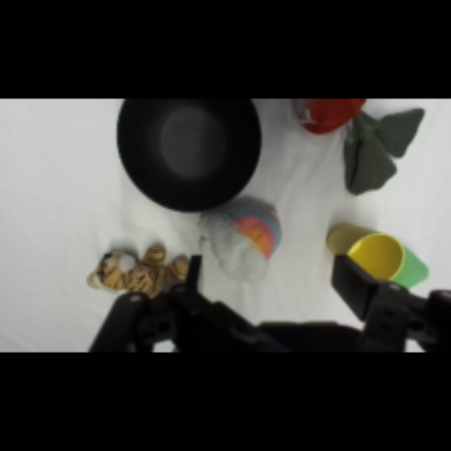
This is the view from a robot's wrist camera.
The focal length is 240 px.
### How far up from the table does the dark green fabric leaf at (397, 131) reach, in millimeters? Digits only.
34

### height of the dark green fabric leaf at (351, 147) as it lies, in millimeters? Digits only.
33

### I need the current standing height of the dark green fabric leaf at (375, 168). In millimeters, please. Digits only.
40

